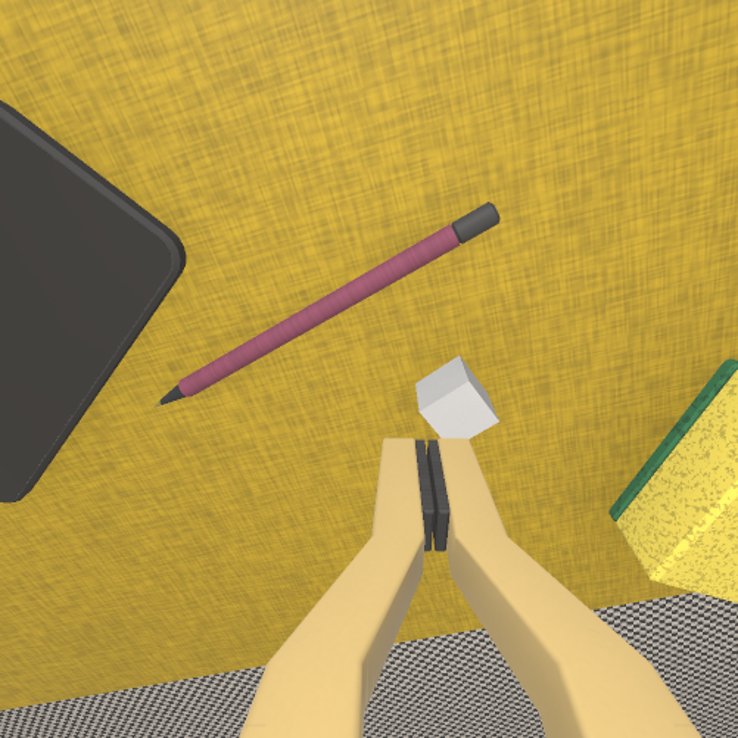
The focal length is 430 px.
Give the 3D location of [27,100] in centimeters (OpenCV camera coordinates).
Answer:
(-10.2, -8.0, 13.2)

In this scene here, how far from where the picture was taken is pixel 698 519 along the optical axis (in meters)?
0.153

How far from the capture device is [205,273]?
154 millimetres

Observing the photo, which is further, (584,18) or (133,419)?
(133,419)

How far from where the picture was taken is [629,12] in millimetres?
116

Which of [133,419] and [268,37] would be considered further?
[133,419]

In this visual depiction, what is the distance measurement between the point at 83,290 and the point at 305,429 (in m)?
0.093

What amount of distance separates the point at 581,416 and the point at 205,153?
16.8 centimetres

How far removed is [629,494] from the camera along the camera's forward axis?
7.39 inches

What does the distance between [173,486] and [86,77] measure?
0.155m

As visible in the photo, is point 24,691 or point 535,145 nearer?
point 535,145

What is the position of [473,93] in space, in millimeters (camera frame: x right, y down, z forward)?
(31, -81, 126)

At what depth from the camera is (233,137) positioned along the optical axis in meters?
0.134

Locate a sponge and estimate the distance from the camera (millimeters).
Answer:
(722, 492), 148 millimeters

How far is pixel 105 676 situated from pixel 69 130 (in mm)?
299

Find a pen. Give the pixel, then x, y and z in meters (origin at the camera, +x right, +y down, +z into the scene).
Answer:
[338,301], at (-0.011, -0.023, 0.149)

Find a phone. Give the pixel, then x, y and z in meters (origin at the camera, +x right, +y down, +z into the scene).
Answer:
(49, 293), at (-0.108, -0.025, 0.150)

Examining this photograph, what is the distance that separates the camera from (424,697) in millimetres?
1574

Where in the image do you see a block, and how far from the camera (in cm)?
(455, 401), 15.0 cm

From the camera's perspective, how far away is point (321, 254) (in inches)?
5.88

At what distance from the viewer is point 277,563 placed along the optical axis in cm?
22.0
